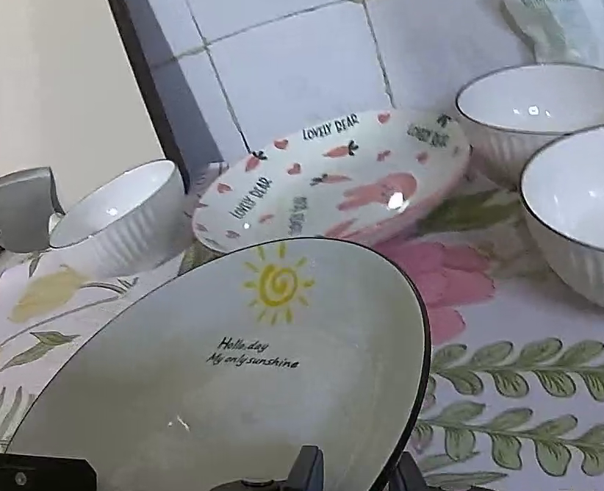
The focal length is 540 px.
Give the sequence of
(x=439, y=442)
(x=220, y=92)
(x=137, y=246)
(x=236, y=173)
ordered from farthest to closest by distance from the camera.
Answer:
1. (x=220, y=92)
2. (x=236, y=173)
3. (x=137, y=246)
4. (x=439, y=442)

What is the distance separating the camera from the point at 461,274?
28.5 centimetres

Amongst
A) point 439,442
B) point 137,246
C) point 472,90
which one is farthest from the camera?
point 137,246

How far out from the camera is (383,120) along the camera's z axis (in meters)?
0.435

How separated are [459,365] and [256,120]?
0.349 m

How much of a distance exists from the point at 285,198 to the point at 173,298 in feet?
0.619

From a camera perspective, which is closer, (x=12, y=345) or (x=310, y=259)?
(x=310, y=259)

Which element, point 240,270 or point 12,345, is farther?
point 12,345

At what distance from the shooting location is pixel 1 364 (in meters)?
0.402

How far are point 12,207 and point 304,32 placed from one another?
1.271ft

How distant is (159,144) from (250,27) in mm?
134

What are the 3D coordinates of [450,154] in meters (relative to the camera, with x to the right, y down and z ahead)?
(0.100, -0.065, 0.364)

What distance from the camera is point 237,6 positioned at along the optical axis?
1.468 feet

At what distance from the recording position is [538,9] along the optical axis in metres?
0.339

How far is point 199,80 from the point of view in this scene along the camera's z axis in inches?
19.82

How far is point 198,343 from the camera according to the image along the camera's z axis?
9.26 inches

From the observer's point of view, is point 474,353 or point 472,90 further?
point 472,90

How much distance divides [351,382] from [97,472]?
0.109 metres

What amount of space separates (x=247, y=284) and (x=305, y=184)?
20.6 centimetres

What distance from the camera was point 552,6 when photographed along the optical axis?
33.2cm

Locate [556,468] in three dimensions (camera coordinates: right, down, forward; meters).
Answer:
(0.093, 0.079, 0.172)

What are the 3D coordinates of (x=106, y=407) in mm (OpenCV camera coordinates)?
(-87, 67, 220)

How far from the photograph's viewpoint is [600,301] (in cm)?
20.3
